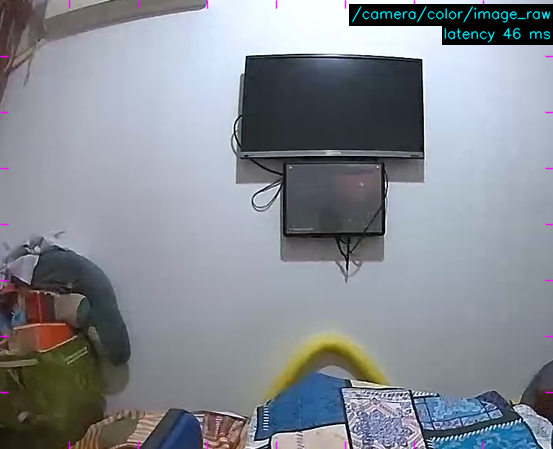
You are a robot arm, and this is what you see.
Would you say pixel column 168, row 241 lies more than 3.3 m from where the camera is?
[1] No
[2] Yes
1
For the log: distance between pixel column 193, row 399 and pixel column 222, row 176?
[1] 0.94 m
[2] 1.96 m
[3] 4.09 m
1
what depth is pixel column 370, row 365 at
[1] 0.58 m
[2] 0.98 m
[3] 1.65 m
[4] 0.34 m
3
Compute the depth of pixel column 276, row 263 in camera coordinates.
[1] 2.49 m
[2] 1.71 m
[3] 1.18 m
2
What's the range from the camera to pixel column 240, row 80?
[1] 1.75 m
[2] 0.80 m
1
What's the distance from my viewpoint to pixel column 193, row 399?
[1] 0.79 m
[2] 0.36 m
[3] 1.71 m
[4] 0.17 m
3
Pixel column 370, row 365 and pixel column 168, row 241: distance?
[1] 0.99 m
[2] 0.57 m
1
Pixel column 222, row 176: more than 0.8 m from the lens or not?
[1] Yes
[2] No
1
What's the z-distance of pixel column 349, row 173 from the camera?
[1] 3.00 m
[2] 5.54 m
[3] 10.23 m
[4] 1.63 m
4
